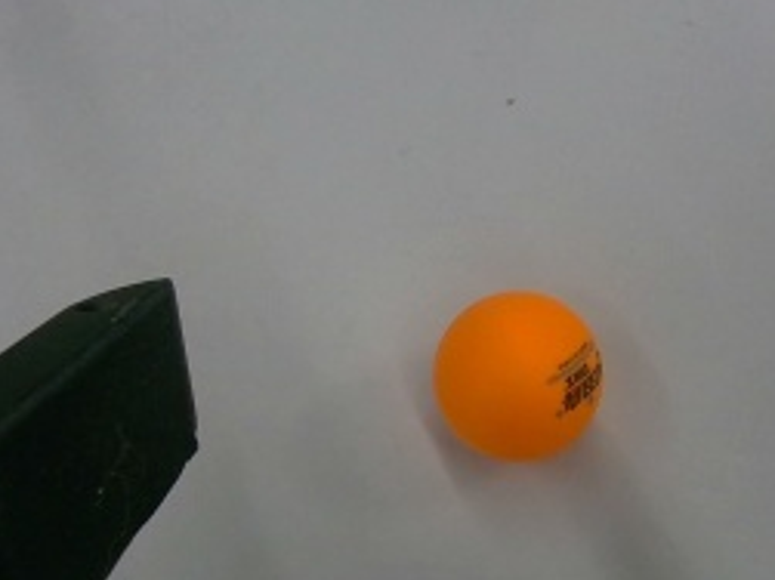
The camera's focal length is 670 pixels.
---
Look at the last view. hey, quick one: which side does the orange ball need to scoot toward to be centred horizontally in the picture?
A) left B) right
A
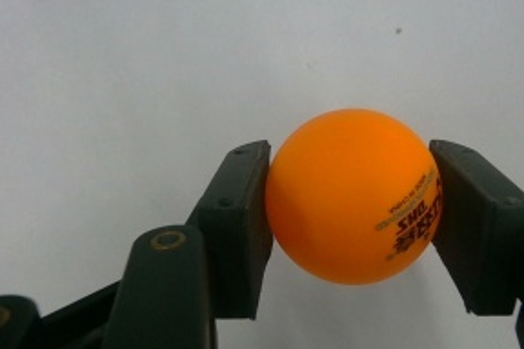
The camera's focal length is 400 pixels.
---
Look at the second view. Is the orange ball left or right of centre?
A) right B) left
A
